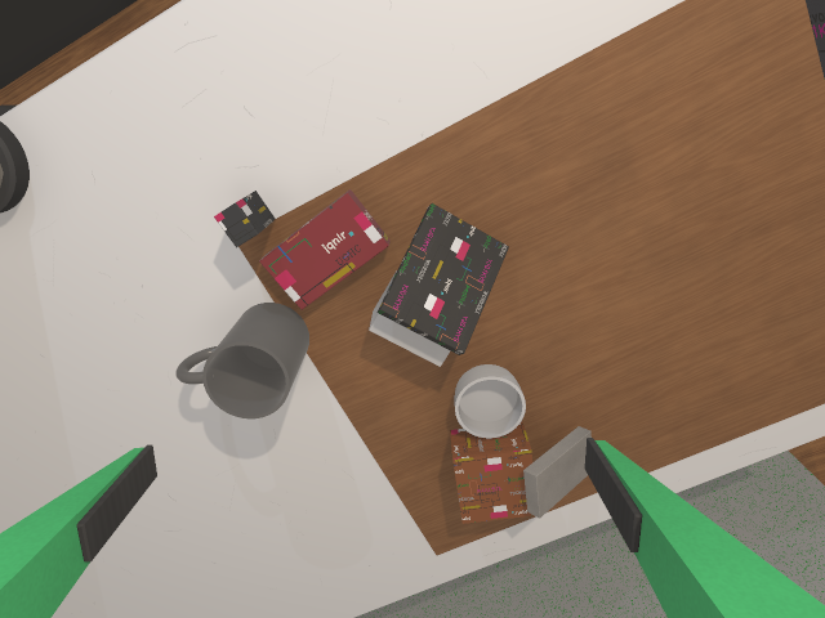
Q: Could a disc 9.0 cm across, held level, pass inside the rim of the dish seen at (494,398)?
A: no
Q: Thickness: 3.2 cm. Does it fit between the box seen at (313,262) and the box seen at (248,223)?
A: no
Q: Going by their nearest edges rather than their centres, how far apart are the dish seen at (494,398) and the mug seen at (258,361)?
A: 14.7 cm
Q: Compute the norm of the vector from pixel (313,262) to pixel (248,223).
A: 7.0 cm
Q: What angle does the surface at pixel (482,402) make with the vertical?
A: 90°
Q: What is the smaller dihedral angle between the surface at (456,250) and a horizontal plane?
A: 36°
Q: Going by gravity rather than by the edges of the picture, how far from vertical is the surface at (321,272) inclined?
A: 90°
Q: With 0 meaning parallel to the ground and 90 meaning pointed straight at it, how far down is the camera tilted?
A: 69°
